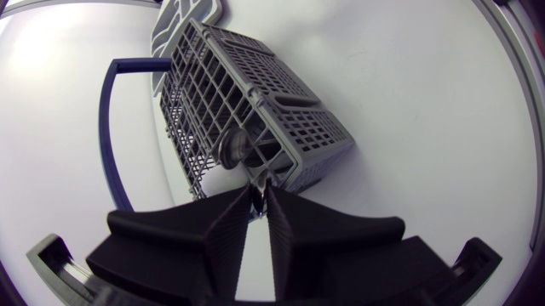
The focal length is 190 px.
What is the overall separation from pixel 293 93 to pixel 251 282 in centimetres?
42.4

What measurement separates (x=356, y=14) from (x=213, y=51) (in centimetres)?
16.7

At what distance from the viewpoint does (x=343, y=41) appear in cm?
19.0

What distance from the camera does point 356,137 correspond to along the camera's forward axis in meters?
0.195

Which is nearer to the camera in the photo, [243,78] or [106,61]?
[243,78]

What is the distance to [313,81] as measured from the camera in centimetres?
22.4

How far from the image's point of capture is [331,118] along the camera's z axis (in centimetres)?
19.7

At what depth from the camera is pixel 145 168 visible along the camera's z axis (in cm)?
62.1

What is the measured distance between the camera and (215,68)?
161 millimetres

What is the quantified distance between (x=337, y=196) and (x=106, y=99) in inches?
10.64

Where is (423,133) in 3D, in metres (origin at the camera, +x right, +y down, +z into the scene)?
(0.157, -0.005, 0.143)

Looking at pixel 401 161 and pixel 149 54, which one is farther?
pixel 149 54

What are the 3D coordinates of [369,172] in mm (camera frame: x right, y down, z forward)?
(115, 37, 187)

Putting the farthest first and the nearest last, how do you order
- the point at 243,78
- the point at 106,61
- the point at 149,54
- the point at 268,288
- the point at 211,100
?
the point at 149,54
the point at 106,61
the point at 268,288
the point at 211,100
the point at 243,78

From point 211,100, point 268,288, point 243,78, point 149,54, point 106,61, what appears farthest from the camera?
point 149,54

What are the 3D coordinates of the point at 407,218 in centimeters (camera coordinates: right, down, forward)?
(15.6, 8.7, 15.5)

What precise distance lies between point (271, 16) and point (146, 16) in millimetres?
1139

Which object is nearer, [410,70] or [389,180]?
[410,70]

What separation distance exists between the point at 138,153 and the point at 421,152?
79.6cm

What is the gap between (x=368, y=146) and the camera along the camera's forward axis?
186mm

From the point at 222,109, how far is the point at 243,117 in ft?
0.083

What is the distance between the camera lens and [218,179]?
0.412 feet

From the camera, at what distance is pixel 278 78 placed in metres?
0.188
